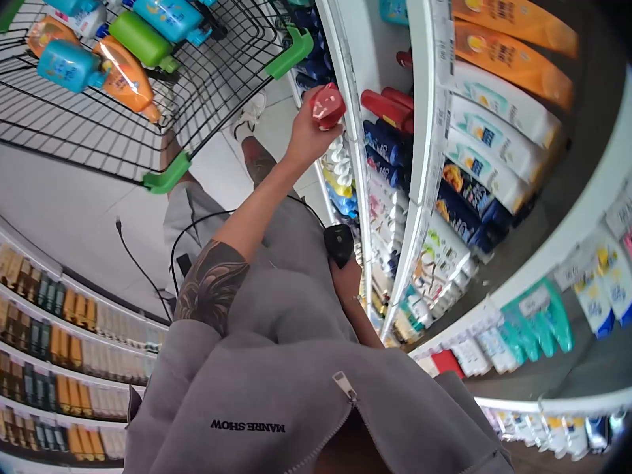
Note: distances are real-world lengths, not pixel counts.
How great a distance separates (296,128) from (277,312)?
289mm

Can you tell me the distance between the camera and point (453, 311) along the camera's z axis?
108.6 centimetres

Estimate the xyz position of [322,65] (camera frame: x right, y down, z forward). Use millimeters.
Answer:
(32, -596, 699)

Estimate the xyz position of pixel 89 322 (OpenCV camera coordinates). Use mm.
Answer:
(-1478, 563, 1004)

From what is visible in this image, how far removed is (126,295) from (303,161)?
1.941 meters

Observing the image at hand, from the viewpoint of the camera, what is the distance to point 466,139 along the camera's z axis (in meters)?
0.344

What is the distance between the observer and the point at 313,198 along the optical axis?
1.560 meters

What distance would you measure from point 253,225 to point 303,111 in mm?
201

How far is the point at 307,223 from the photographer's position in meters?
0.605

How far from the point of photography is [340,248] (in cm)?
52.2

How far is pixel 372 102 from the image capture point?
0.622m

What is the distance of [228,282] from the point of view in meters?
0.285

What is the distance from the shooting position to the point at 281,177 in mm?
348

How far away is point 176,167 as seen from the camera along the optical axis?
13.29 inches

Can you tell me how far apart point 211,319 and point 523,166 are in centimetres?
47.4

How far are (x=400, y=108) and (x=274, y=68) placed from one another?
0.464 meters

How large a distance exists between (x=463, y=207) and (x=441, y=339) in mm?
622

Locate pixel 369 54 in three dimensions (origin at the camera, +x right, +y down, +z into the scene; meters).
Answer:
(0.162, -0.511, 0.534)
